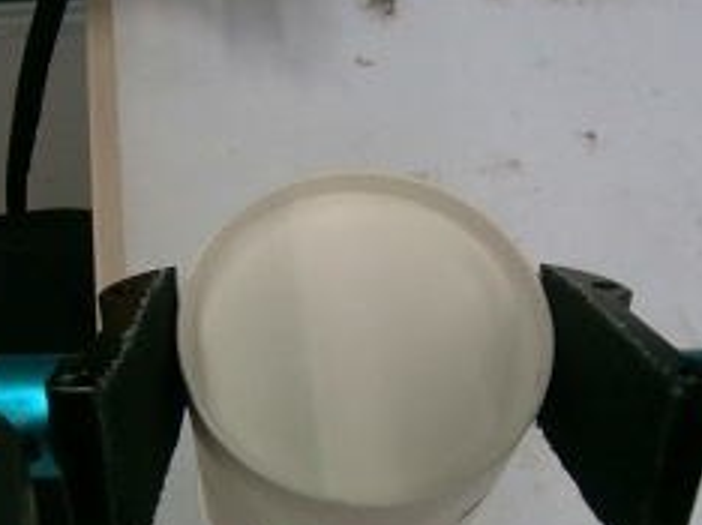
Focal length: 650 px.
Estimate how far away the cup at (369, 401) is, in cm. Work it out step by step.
Actual span ≈ 5.2 cm
Opposite edges: (183, 299), (498, 472)
Span in pixels = √((498 - 183)² + (472 - 299)²) = 359 px
Depth = focal length × actual span / span in pixels = 650 × 5.2 / 359 = 9.4 cm
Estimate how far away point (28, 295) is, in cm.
43.3
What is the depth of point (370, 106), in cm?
37.0
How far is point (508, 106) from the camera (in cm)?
37.1
